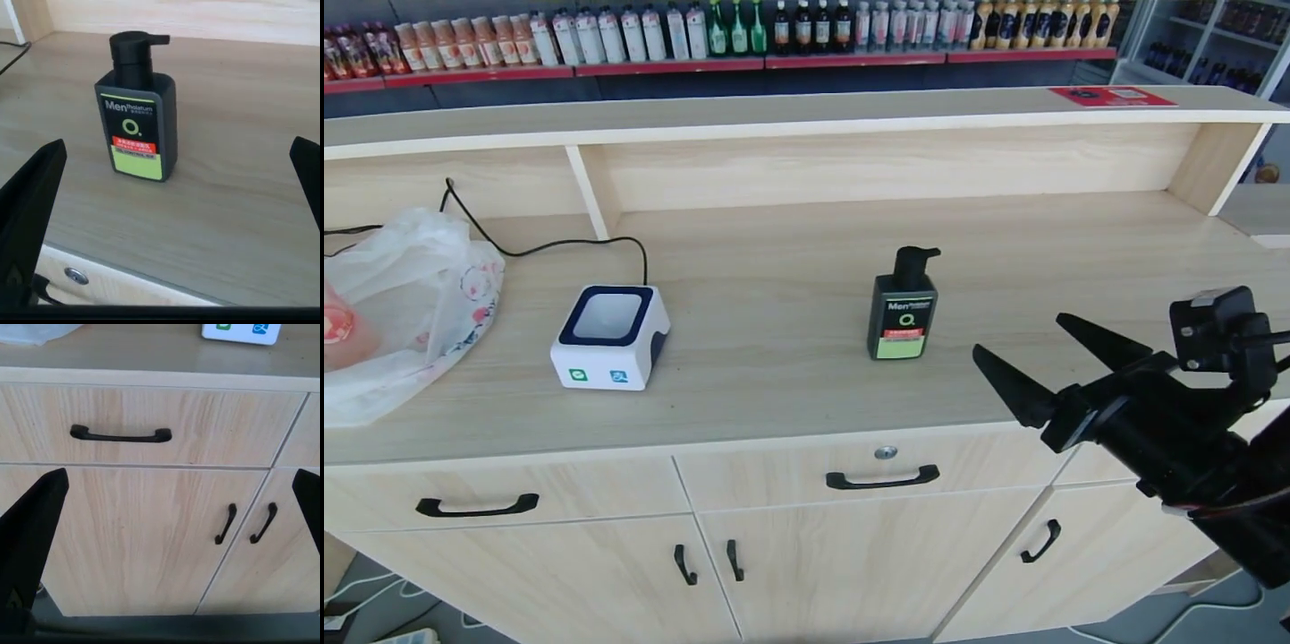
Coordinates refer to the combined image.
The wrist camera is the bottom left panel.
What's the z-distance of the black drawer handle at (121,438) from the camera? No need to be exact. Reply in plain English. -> It's 38cm away.
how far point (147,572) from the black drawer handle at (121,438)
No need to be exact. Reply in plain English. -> Best guess: 44cm.
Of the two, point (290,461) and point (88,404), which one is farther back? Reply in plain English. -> Probably point (290,461).
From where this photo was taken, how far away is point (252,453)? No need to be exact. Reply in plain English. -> It's 42cm away.
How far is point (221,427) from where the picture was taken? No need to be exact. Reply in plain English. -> Maybe 39cm.
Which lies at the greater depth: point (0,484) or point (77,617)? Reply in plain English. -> Point (77,617) is the farther one.
